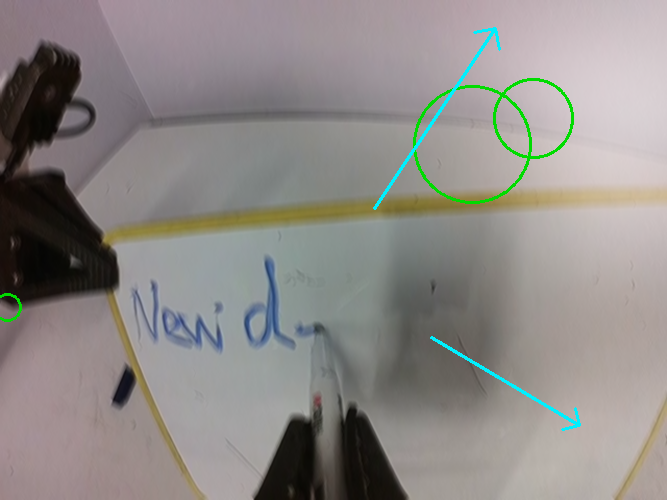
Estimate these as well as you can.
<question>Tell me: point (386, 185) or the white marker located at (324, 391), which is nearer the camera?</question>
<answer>the white marker located at (324, 391)</answer>
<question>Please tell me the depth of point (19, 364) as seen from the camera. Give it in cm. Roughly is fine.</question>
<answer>36 centimetres</answer>
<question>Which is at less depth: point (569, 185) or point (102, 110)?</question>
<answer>point (569, 185)</answer>
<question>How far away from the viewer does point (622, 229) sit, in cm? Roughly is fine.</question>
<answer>11 centimetres</answer>
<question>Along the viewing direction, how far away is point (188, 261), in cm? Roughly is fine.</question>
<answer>15 centimetres</answer>
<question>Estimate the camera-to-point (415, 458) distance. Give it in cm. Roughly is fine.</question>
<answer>16 centimetres</answer>
